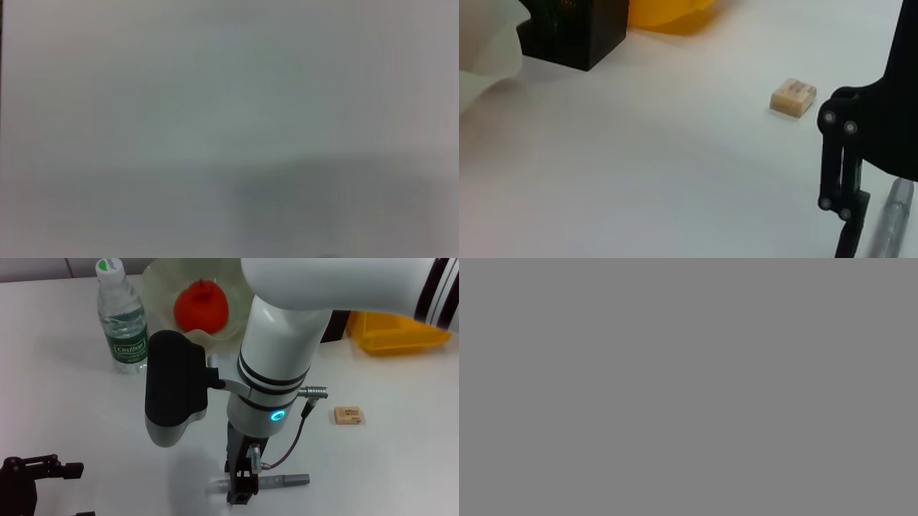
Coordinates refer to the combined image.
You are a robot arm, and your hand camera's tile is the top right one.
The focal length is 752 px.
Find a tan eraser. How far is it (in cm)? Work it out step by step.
Location: (793, 94)
Edges: (774, 91), (812, 104)
Size in the image = √((812 - 774)² + (104 - 91)²) = 40 px
Actual size ≈ 2.8 cm
Distance = focal length · actual size / size in the image = 752 · 2.8 / 40 = 52.6 cm
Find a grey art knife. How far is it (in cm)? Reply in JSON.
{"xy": [883, 248], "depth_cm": 37.7}
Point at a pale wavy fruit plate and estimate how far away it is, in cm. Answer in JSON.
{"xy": [480, 24], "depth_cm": 44.8}
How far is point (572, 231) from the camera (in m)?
0.36
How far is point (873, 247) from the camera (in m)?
0.39
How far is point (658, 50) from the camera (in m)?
0.56
